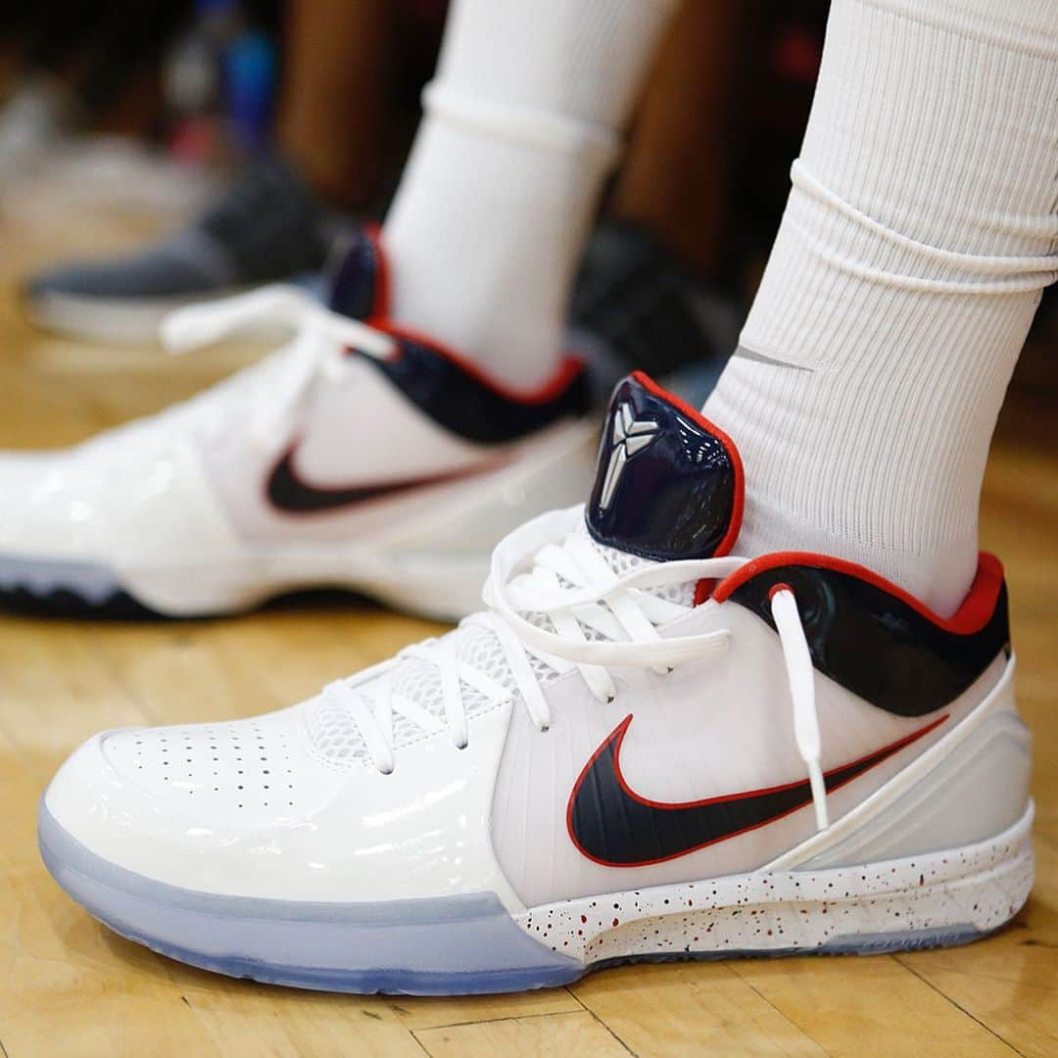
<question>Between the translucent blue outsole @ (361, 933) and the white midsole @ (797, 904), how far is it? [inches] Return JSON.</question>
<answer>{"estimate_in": 5.5}</answer>
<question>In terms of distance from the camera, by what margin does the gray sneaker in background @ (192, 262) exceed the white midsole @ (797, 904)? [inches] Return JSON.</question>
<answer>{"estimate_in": 32.6}</answer>
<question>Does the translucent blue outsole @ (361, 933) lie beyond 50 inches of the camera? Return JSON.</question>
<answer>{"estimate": false}</answer>
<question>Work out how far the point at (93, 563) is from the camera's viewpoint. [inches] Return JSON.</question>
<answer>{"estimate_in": 37.0}</answer>
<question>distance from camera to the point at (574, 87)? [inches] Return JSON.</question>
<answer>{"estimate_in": 36.7}</answer>
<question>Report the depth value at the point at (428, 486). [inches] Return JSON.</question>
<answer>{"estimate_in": 38.0}</answer>
